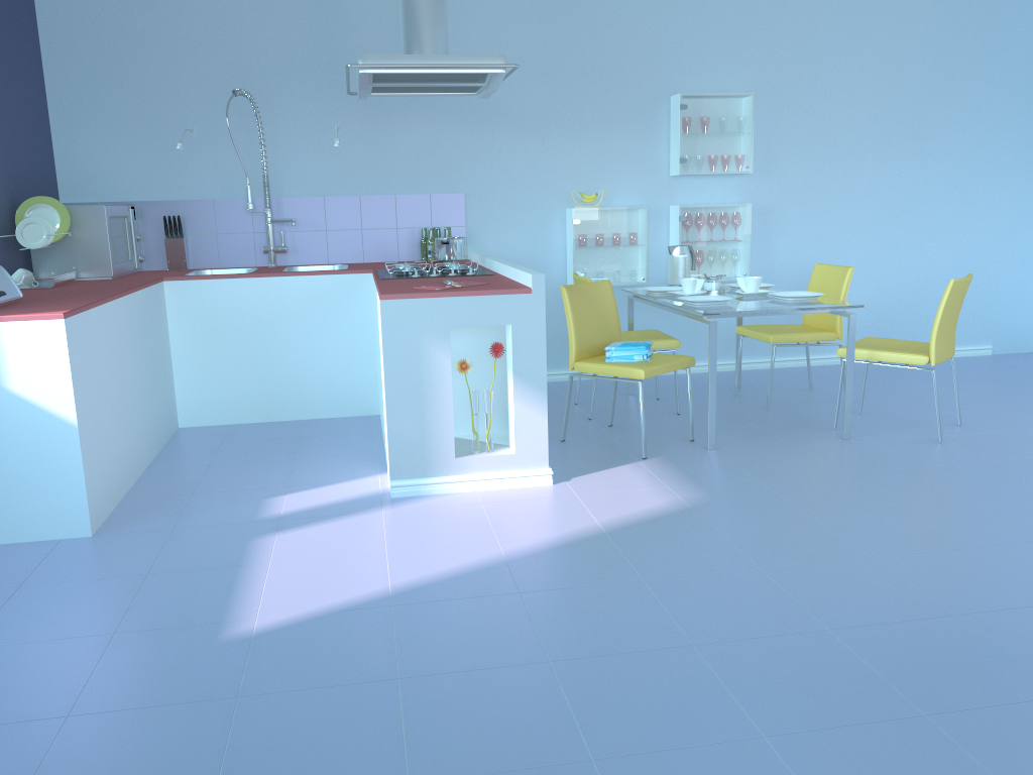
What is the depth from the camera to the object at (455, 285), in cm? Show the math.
Opposite edges: (414, 288), (487, 283)
Real size across the line of sight ≈ 28.3 cm
Size in the image = √((487 - 414)² + (288 - 283)²) = 73 px
Focal length ≈ 890 px
Depth = focal length × real size / size in the image = 890 × 28.3 / 73 = 345.0 cm
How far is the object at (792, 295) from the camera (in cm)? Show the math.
Opposite edges: (767, 295), (824, 295)
Real size across the line of sight ≈ 26.4 cm
Size in the image = 824 - 767 = 57 px
Depth = focal length × real size / size in the image = 890 × 26.4 / 57 = 412.2 cm
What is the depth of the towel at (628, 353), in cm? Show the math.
Opposite edges: (605, 354), (652, 352)
Real size across the line of sight ≈ 20.5 cm
Size in the image = √((652 - 605)² + (354 - 352)²) = 47 px
Depth = focal length × real size / size in the image = 890 × 20.5 / 47 = 388.2 cm
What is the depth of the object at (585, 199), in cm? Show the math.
Opposite edges: (573, 200), (603, 198)
Real size across the line of sight ≈ 17.2 cm
Size in the image = √((603 - 573)² + (200 - 198)²) = 30 px
Depth = focal length × real size / size in the image = 890 × 17.2 / 30 = 510.3 cm
